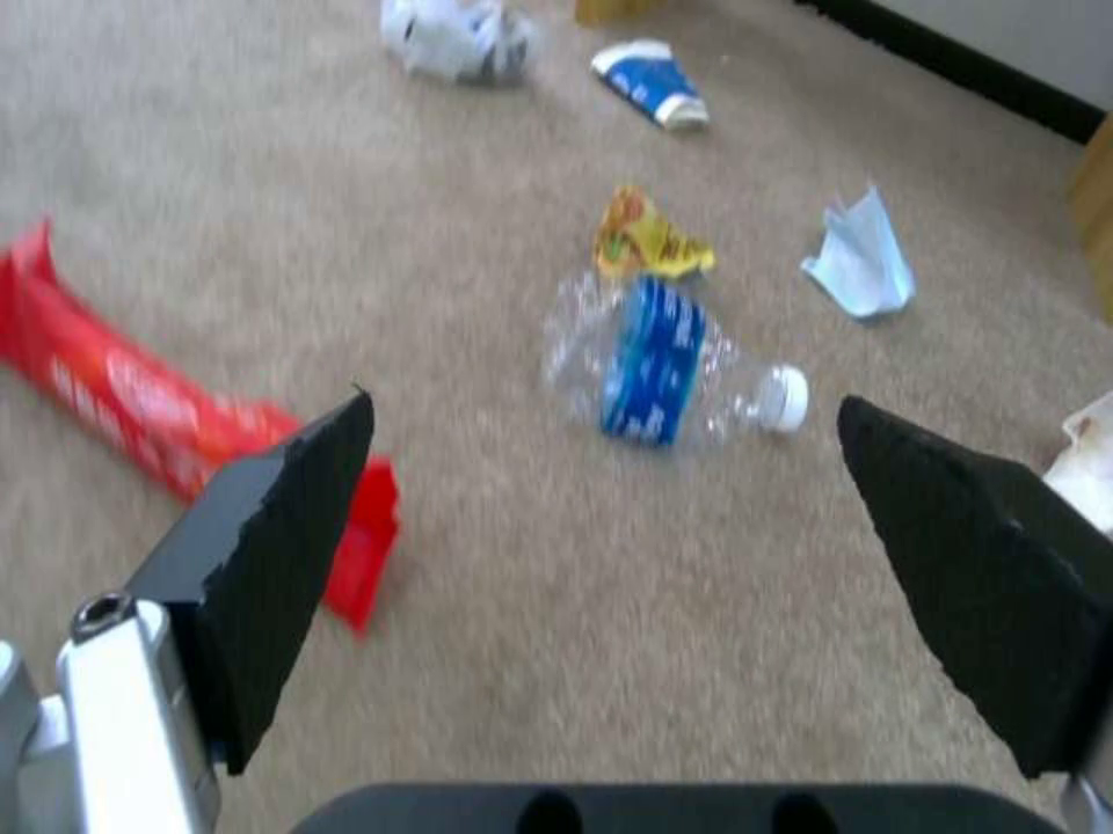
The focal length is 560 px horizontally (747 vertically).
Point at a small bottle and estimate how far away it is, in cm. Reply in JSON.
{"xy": [668, 366], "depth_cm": 31.5}
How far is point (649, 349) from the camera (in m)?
0.313
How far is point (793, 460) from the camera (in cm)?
35.9
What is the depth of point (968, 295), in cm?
55.3
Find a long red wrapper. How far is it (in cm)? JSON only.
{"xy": [152, 401], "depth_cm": 23.6}
